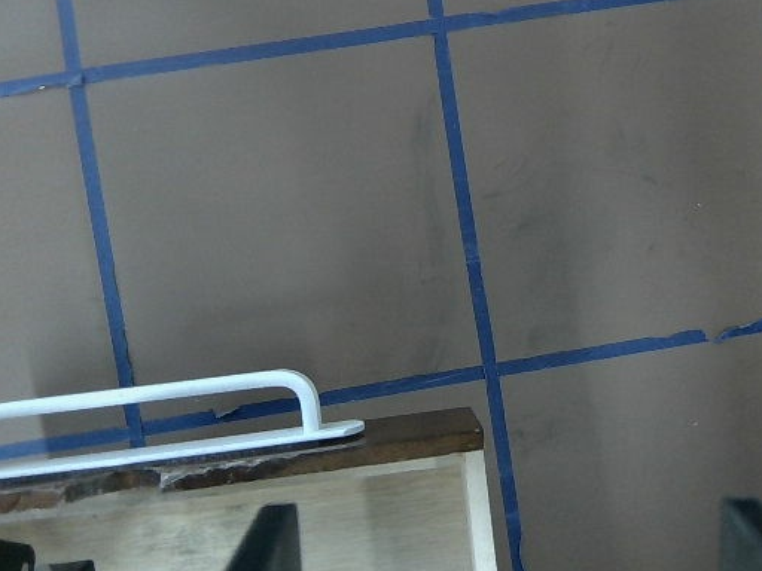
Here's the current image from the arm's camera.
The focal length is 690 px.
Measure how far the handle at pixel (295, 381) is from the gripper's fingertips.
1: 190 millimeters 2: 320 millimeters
1: 190 millimeters
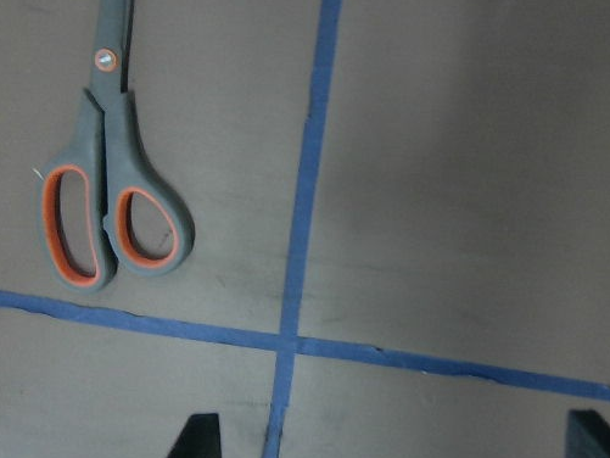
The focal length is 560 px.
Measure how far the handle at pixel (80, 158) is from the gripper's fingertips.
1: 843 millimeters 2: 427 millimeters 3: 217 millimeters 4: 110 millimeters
3: 217 millimeters
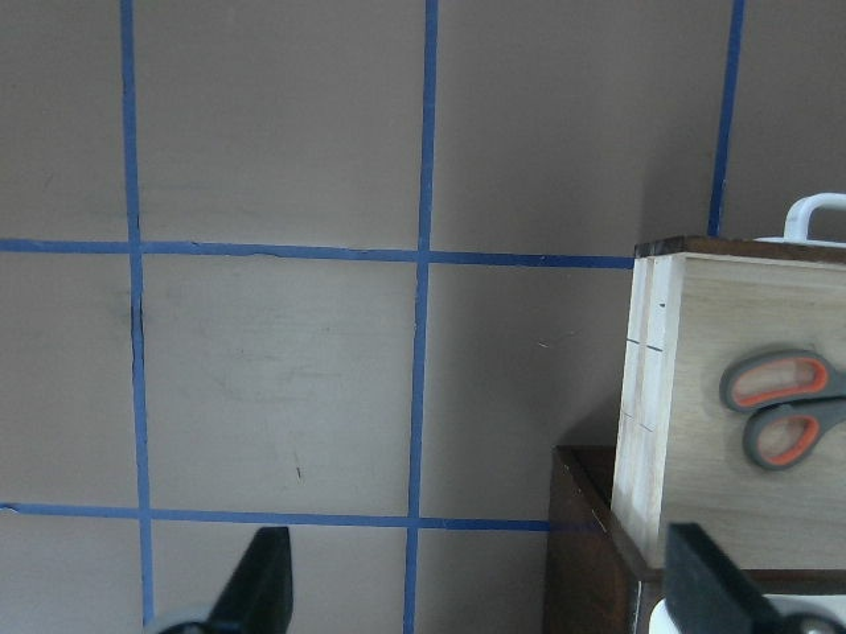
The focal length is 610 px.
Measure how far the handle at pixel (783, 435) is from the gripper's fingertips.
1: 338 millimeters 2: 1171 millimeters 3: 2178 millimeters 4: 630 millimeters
1: 338 millimeters
